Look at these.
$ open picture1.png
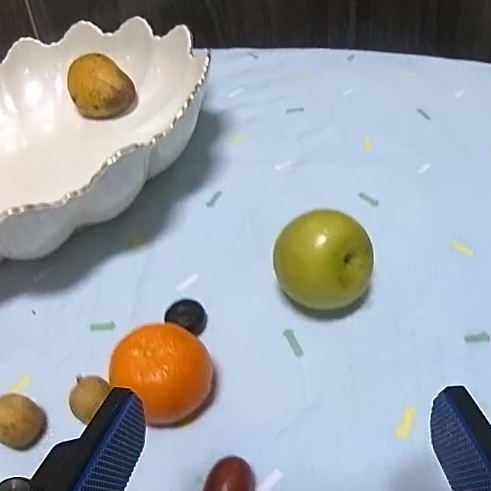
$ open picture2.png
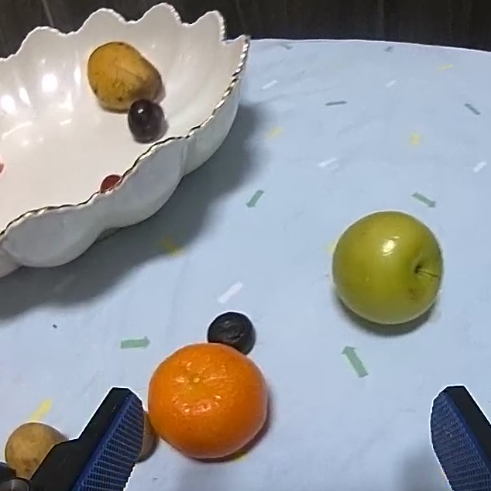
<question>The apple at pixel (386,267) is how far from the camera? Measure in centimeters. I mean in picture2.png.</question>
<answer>18.5</answer>
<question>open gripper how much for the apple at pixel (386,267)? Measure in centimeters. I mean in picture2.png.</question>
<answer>4.7</answer>
